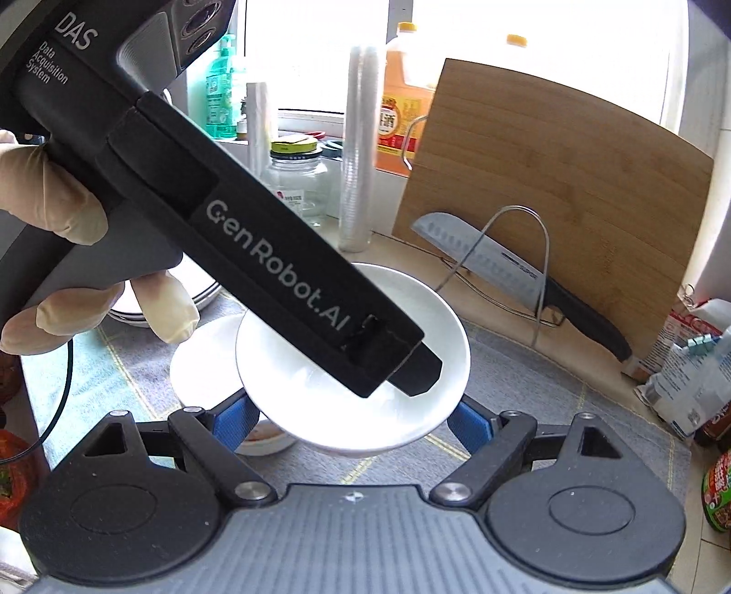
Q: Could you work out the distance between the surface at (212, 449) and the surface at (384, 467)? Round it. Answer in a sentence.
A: The vector from the surface at (212, 449) to the surface at (384, 467) has a length of 21 cm.
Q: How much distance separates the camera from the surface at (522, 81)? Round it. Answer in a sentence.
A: As far as I can tell, the surface at (522, 81) is 29 cm from the camera.
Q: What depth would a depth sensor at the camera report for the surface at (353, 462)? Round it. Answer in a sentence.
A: Measured from the camera, the surface at (353, 462) is 25 cm away.
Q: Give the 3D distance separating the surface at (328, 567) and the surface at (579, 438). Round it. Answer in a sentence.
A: The Euclidean distance from the surface at (328, 567) to the surface at (579, 438) measures 7 cm.
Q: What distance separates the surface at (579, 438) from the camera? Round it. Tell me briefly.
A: The camera depth at the surface at (579, 438) is 7 cm.
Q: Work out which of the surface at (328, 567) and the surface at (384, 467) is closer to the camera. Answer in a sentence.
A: In this photo, of the surface at (328, 567) and the surface at (384, 467), the one closer to the camera is the surface at (328, 567).
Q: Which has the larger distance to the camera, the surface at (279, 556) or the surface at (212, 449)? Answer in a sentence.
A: As for the surface at (279, 556) and the surface at (212, 449), the farther away is the surface at (212, 449).
